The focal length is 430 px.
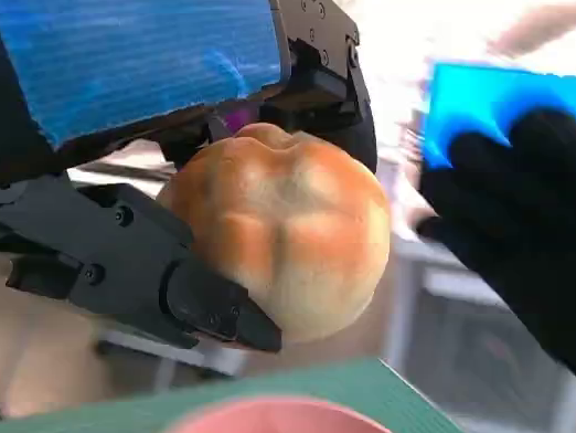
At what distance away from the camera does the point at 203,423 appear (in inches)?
12.38

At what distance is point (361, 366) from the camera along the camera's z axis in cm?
56.7

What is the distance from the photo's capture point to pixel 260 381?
0.515 metres

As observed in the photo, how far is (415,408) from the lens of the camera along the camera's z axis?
1.630ft

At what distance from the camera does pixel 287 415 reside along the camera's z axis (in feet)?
1.091

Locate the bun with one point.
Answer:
(283, 230)

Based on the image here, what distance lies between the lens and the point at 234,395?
0.484 metres

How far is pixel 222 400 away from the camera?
1.555 ft

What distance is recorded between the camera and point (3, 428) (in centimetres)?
40.1
